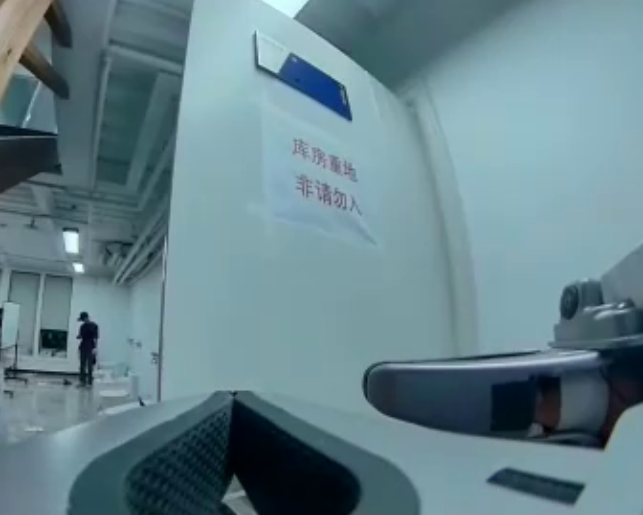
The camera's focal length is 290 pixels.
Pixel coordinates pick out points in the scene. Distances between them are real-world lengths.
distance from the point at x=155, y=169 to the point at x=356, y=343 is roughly 188.4 centimeters
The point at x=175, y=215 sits 31.7 centimeters from the camera.
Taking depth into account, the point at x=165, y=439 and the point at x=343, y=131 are 67.9 centimeters apart.
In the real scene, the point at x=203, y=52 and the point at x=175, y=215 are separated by 30.7 centimeters, point to point.
